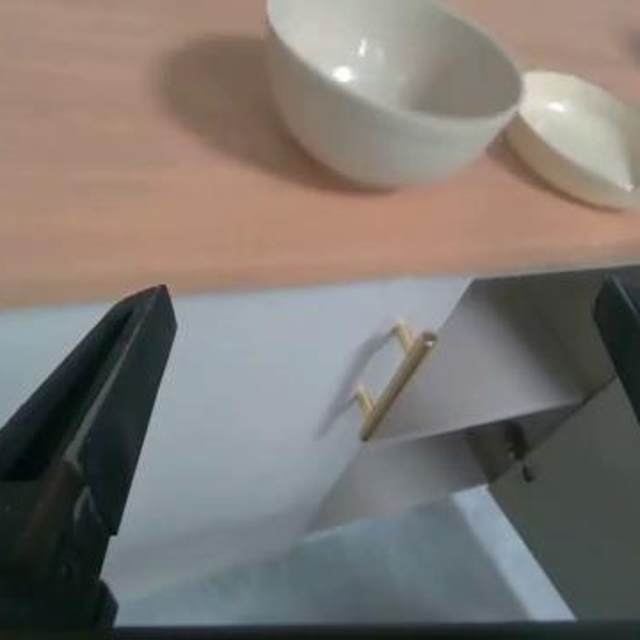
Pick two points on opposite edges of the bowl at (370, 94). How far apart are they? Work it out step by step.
Physical span ≈ 12.8 cm
Opposite edges: (272, 94), (520, 94)
Span in pixels = 520 - 272 = 248 px
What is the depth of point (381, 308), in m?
0.36
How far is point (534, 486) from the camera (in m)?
0.87
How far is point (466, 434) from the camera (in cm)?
99.8
